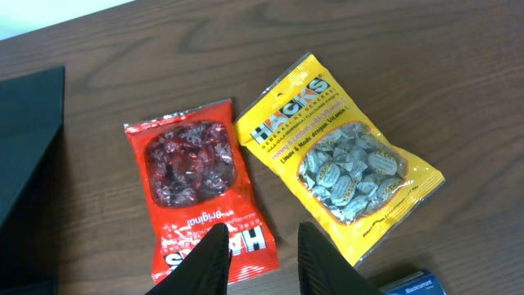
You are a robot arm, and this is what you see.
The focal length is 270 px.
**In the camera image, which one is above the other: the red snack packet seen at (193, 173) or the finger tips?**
The red snack packet seen at (193, 173).

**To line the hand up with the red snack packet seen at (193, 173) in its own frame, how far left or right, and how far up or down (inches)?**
2.4 inches to the left / 2.1 inches down.

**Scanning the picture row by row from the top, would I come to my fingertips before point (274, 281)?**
Yes.

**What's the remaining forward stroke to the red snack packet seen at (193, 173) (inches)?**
5.5 inches.

